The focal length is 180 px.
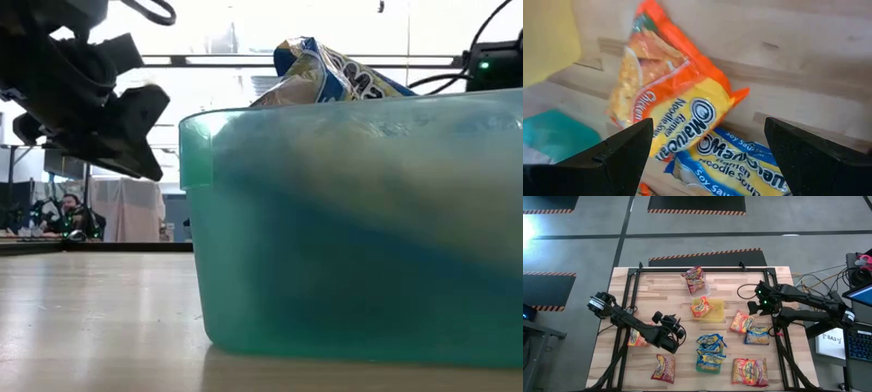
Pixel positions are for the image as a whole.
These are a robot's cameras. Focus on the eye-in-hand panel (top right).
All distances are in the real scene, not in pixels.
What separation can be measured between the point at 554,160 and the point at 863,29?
0.343 m

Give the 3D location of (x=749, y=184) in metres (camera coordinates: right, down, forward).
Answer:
(0.049, 0.079, 0.161)

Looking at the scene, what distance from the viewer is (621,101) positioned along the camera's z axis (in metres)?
0.174

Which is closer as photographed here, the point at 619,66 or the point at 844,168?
the point at 844,168

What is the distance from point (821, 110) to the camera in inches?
5.58

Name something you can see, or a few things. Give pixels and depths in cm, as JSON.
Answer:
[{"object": "blue-and-yellow packet", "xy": [738, 160], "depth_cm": 16.9}, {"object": "orange-and-yellow noodle packet", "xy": [673, 111], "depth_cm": 15.0}, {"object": "pale striped wooden table", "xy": [796, 50], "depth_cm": 12.9}]

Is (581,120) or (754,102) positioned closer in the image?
(754,102)

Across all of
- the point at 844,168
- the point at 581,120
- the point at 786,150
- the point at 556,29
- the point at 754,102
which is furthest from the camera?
the point at 581,120

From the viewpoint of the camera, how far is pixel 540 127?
265 mm

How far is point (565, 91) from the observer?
0.886 feet

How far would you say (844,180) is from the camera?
0.060 meters

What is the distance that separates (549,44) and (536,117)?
169 mm

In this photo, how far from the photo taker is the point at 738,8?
0.429 ft

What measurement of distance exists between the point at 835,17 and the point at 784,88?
57 millimetres

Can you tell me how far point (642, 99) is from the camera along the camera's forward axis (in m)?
0.161

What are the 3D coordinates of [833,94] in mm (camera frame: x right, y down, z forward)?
(105, -2, 134)

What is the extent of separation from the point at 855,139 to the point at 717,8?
6.01 inches

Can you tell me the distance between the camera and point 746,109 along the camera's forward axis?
0.550 feet
